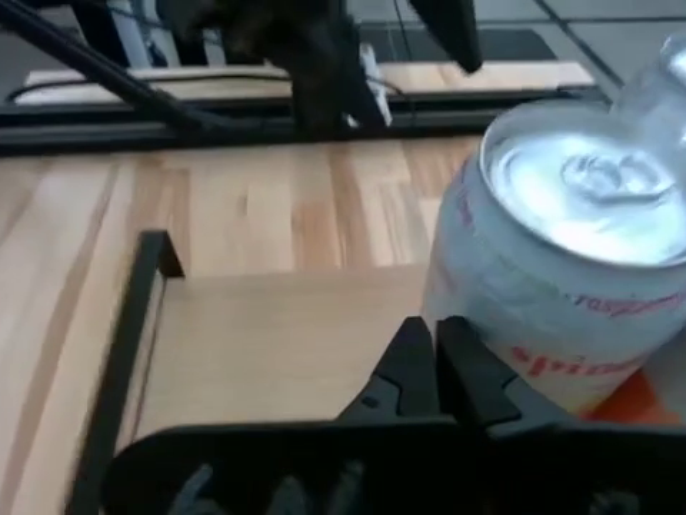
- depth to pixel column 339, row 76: 9.1 in
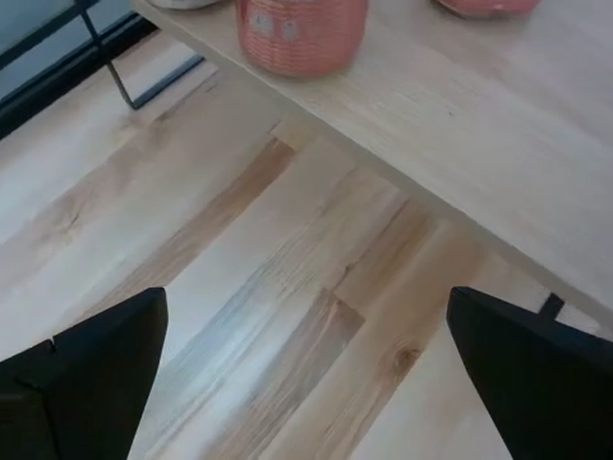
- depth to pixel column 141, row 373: 3.4 in
